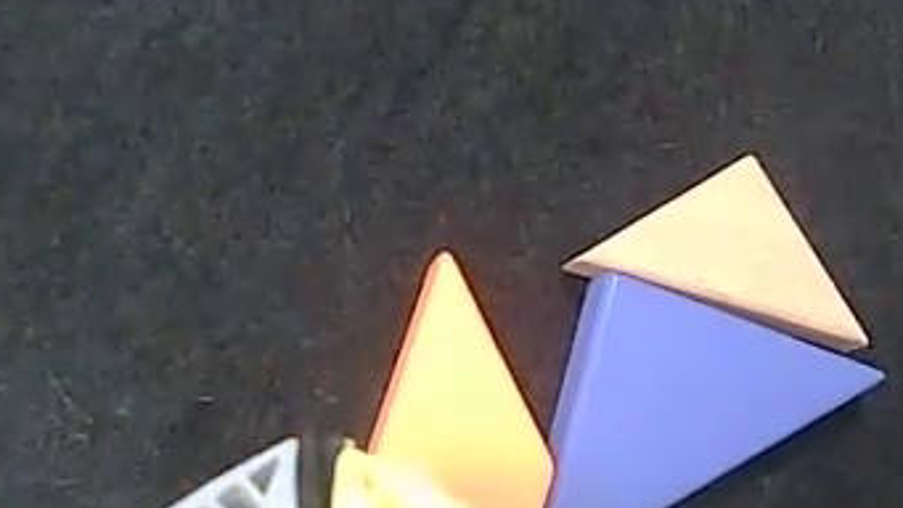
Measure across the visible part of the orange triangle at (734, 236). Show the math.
Actual size ≈ 2.4 cm
Edge pixels: (715, 305), (757, 160)
Size in the image = √((757 - 715)² + (305 - 160)²) = 151 px
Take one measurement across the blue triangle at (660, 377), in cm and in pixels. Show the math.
Actual size ≈ 3.4 cm
Edge pixels: (601, 276), (719, 477)
Size in the image = √((719 - 601)² + (477 - 276)²) = 233 px
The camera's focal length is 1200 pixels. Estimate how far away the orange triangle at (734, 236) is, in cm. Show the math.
Depth = focal length · actual size / size in the image = 1200 · 2.4 / 151 = 19.1 cm
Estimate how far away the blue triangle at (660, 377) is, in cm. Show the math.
Depth = focal length · actual size / size in the image = 1200 · 3.4 / 233 = 17.5 cm
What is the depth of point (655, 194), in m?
0.189
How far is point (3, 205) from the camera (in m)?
0.167
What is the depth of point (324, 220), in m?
0.177
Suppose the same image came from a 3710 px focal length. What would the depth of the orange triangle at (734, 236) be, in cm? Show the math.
Depth = focal length · actual size / size in the image = 3710 · 2.4 / 151 = 59.0 cm
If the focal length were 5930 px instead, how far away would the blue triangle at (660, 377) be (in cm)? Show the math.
Depth = focal length · actual size / size in the image = 5930 · 3.4 / 233 = 86.5 cm
